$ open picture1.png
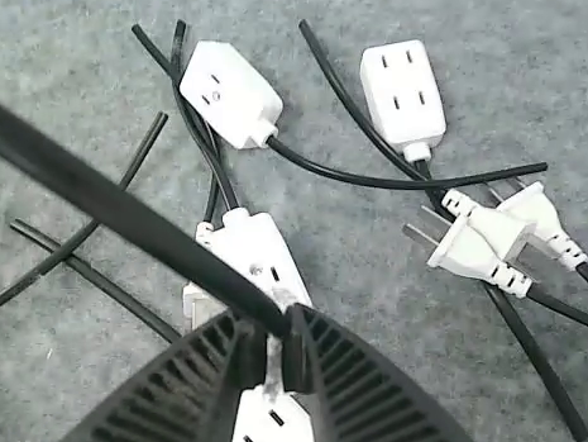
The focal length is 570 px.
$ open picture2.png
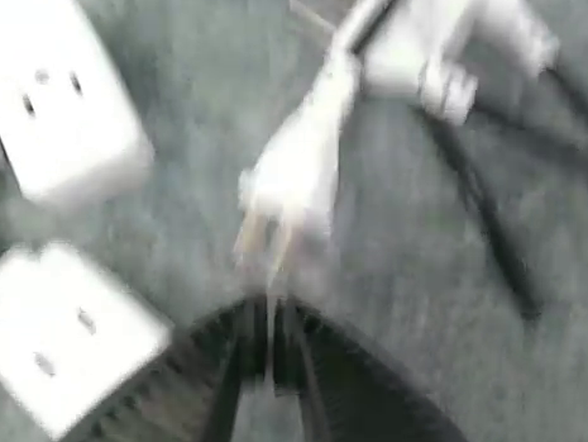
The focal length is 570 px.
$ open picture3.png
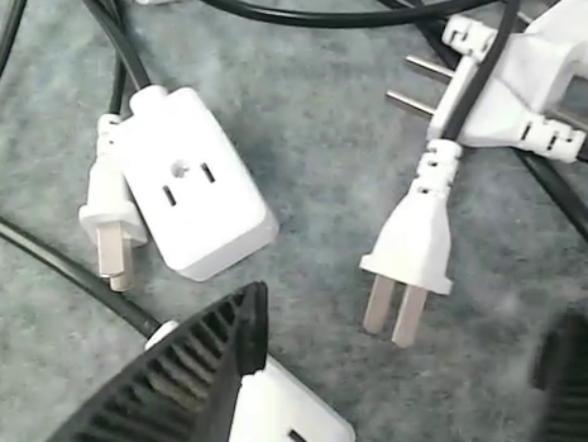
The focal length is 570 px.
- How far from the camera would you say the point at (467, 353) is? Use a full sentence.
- The range from the camera to the point at (467, 353) is 0.146 m.
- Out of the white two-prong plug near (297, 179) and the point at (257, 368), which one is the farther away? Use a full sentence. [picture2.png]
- Given the white two-prong plug near (297, 179) and the point at (257, 368), the farther one from the lens is the white two-prong plug near (297, 179).
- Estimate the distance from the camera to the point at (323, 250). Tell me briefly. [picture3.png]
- The point at (323, 250) is at a depth of 0.160 m.
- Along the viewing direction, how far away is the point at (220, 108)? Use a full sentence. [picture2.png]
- The estimated depth of the point at (220, 108) from the camera is 0.155 m.
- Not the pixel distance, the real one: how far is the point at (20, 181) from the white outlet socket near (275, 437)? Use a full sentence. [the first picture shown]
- The actual distance between the point at (20, 181) and the white outlet socket near (275, 437) is close to 0.173 m.
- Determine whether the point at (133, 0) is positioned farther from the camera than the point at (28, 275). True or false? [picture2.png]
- true
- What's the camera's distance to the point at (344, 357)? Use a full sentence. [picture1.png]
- The point at (344, 357) has a depth from the camera of 0.106 m.
